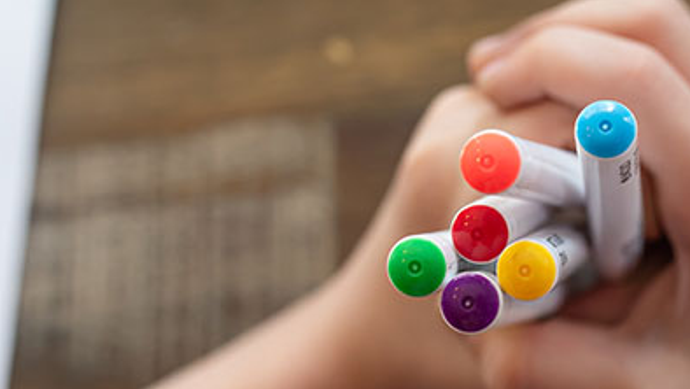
Query: How wide is the marker near 610,184, for grasping purposes?
Result: 1.0cm
Query: Tell me how far into the scene the marker near 610,184 sits, measured from the camera.
a. 22.9cm
b. 34.7cm
Result: a
